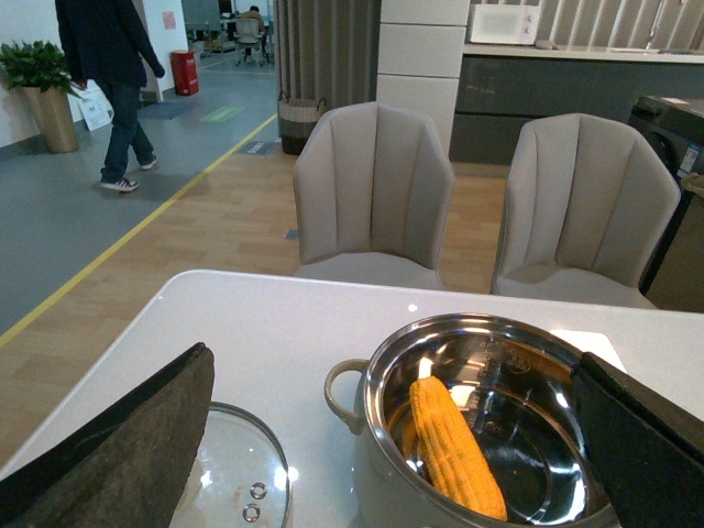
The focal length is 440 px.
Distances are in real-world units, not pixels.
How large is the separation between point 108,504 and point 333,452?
46.9cm

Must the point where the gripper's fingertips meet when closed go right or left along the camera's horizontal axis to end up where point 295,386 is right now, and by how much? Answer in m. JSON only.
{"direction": "left", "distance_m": 0.084}

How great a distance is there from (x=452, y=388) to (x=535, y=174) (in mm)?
1001

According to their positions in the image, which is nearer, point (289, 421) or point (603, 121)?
point (289, 421)

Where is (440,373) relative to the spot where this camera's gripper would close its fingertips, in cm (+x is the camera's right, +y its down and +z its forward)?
(8.6, 8.8, 36.7)

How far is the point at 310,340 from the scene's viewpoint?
2.210 feet

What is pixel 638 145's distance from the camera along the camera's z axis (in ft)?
4.121

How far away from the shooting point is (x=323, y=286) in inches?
31.23

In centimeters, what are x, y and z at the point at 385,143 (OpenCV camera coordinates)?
(10.6, -39.4, 135.7)

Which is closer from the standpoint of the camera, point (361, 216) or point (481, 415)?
point (481, 415)

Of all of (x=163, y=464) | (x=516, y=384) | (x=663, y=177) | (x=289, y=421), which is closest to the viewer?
(x=163, y=464)

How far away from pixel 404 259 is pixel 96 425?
1408 mm

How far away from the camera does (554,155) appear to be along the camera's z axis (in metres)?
1.289

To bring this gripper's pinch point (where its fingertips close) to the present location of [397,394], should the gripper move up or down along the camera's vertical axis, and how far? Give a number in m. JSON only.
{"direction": "down", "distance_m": 0.101}

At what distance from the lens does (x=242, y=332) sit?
687 millimetres

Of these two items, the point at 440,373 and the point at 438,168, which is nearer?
the point at 440,373

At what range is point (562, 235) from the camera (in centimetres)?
139.3

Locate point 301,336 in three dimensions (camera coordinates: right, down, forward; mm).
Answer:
(-76, 101, 684)

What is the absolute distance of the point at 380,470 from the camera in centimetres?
34.9

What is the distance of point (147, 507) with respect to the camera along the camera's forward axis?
0.075m

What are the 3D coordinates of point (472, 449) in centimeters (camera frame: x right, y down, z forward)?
(10.6, 15.6, 38.2)

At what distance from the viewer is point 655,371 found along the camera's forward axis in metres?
0.634

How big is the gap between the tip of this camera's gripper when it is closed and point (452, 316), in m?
0.384

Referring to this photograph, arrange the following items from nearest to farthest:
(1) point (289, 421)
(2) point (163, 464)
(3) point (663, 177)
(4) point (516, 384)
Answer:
(2) point (163, 464), (4) point (516, 384), (1) point (289, 421), (3) point (663, 177)

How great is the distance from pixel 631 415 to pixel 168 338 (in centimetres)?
68.2

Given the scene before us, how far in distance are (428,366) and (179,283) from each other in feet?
1.703

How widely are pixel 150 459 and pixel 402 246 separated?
141.6 centimetres
